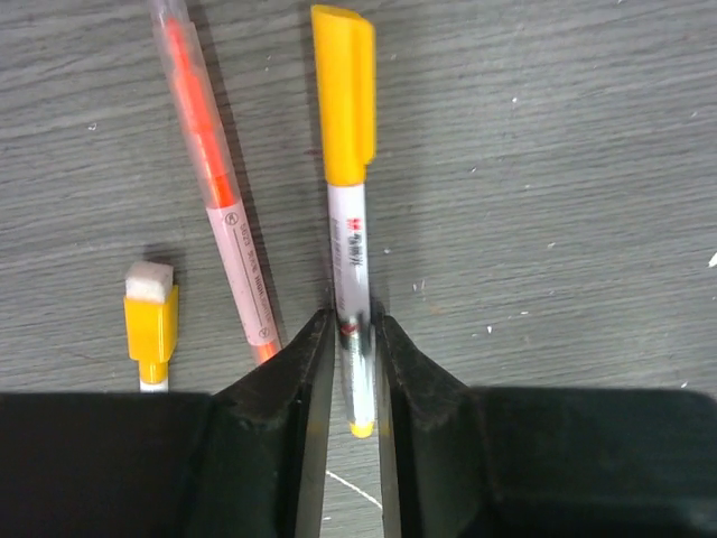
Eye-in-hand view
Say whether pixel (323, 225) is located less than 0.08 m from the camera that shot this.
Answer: no
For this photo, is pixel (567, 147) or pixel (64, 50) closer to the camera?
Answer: pixel (64, 50)
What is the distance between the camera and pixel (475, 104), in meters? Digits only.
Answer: 0.118
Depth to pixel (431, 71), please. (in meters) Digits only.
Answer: 0.113
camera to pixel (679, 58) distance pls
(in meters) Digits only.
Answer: 0.115
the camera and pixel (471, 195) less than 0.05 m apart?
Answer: no
